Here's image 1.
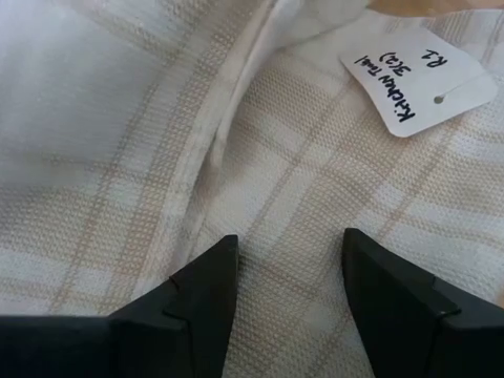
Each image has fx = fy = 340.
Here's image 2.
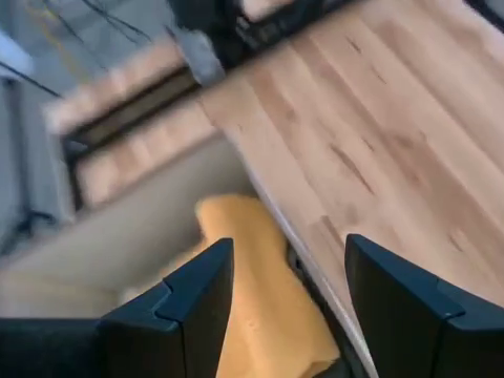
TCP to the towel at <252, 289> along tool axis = 13 cm
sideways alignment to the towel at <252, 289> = 2 cm to the left
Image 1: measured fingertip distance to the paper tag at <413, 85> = 7 cm
